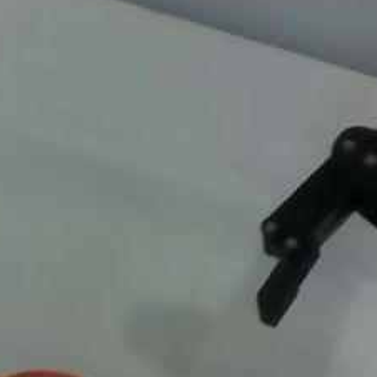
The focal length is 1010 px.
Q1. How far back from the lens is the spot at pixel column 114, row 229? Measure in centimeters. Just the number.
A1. 62.2

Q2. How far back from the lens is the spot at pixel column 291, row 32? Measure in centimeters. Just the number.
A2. 96.9

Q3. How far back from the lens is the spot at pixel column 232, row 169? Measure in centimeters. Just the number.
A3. 72.8

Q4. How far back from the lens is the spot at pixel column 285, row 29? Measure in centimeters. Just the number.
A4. 96.9

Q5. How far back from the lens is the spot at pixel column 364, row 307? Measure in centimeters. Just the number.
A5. 61.5

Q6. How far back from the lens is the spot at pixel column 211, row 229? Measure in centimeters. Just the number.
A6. 65.0

